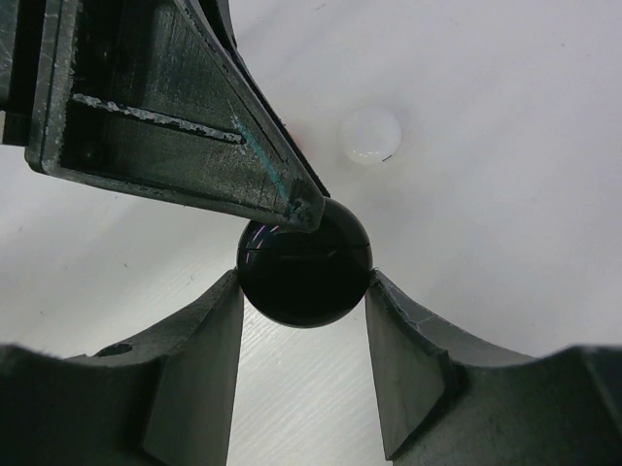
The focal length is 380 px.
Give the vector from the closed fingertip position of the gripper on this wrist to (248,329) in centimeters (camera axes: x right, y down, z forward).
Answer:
(-4.7, 5.7, 14.5)

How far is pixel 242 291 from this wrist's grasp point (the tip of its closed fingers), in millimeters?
26

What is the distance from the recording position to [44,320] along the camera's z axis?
0.337 meters

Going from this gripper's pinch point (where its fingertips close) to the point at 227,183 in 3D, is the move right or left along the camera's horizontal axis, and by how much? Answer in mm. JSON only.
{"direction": "left", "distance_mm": 24}

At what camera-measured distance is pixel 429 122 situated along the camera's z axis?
308 mm

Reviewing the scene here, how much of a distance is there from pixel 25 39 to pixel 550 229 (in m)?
0.302

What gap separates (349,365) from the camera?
0.272 meters

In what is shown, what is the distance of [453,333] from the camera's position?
3.39 inches

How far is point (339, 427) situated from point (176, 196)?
0.217 m

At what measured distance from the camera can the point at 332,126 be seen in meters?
0.326

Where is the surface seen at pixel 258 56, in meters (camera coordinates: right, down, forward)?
(-0.051, -0.171, 0.363)

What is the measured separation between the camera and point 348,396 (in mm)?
267

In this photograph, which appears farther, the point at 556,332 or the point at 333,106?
the point at 333,106

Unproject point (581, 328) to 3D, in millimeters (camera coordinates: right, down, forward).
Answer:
(178, 62, 247)

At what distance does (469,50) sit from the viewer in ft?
1.040

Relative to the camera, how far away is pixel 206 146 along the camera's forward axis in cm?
11.5

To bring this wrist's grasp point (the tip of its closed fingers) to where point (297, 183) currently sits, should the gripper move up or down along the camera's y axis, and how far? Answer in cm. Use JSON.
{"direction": "up", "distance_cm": 3.2}

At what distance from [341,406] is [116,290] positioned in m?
0.214

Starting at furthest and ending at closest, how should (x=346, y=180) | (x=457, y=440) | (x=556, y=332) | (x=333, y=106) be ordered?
(x=333, y=106), (x=346, y=180), (x=556, y=332), (x=457, y=440)

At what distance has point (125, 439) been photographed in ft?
0.182

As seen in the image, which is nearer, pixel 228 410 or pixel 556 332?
pixel 228 410

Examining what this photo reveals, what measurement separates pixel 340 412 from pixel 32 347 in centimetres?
27.7

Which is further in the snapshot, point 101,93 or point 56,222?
point 56,222

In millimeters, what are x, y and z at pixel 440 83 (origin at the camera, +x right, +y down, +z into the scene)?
(108, -126, 315)

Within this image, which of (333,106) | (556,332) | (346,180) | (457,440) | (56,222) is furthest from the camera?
(56,222)

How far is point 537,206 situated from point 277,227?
23.0 cm

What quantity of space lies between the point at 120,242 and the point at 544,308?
0.344 meters
